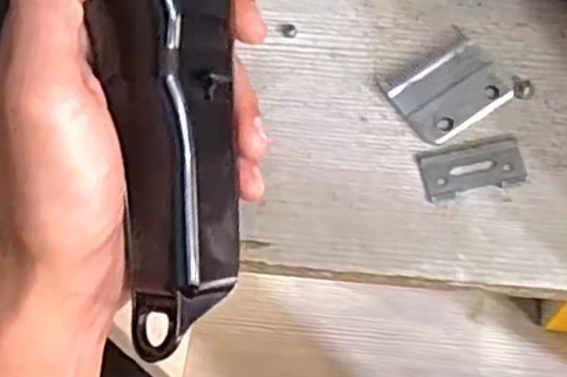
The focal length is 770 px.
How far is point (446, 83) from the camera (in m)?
0.320
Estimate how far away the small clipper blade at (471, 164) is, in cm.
30.8
